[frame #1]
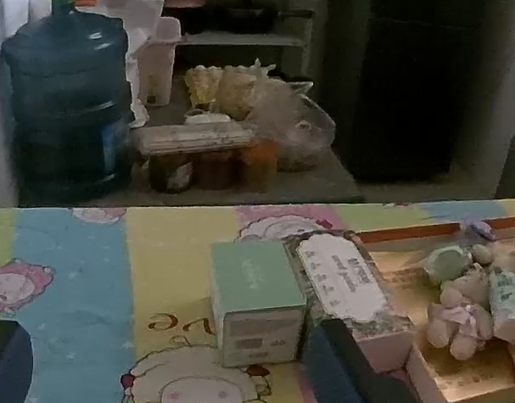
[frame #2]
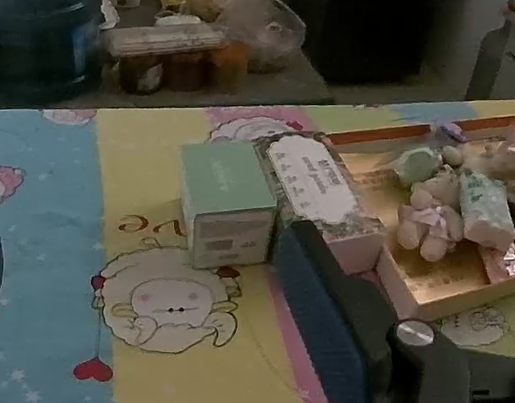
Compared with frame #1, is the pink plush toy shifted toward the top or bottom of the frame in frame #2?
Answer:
top
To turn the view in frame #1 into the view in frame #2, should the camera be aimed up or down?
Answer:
down
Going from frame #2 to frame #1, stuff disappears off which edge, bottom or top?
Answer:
bottom
